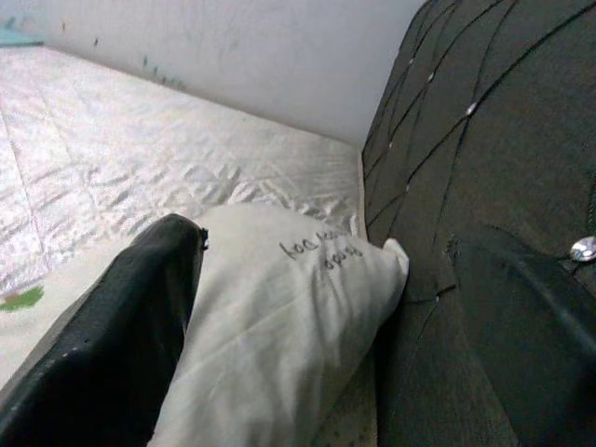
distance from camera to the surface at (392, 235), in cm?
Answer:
63.5 cm
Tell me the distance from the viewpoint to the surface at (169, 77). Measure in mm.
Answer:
1329 mm
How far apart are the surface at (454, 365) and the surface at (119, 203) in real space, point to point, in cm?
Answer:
61.5 cm
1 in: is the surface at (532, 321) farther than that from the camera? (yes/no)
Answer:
yes
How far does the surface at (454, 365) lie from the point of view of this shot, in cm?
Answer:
33.4 cm
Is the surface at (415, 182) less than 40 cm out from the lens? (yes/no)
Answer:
no
